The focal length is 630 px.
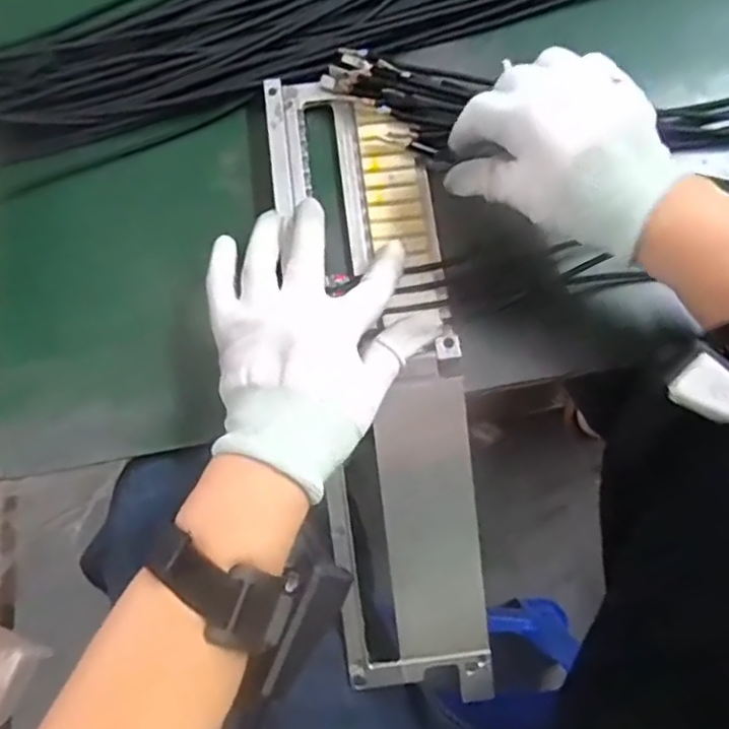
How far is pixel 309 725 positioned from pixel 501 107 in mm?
359

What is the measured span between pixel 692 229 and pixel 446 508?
0.200 meters

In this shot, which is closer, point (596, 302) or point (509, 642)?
point (596, 302)

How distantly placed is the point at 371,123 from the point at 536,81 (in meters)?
0.118

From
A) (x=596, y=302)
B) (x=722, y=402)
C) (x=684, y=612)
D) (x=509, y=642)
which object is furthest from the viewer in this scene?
(x=509, y=642)

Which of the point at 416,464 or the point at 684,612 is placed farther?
the point at 684,612

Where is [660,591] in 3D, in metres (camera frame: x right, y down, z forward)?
(0.217, 0.167, 0.463)

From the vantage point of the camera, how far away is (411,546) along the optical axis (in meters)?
0.380

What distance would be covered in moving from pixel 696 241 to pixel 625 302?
84 millimetres

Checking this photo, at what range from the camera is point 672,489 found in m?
0.443

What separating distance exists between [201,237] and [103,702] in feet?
0.884

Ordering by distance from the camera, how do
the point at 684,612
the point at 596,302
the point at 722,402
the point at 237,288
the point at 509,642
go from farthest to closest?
the point at 509,642 > the point at 684,612 > the point at 596,302 > the point at 237,288 > the point at 722,402

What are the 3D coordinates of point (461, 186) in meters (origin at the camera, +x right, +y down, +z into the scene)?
(0.058, -0.106, 0.375)

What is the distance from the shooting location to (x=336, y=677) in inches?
14.98

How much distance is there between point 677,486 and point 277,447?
29.5 cm

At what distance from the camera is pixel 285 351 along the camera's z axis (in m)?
0.322

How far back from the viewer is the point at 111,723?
276 millimetres

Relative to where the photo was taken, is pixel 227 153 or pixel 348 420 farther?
pixel 227 153

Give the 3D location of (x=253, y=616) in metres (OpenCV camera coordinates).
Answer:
(-0.052, 0.117, 0.293)

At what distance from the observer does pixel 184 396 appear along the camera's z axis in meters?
0.381

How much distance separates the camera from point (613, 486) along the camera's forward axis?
47.3 centimetres

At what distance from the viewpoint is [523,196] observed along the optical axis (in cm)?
34.2

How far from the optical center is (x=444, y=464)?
372mm
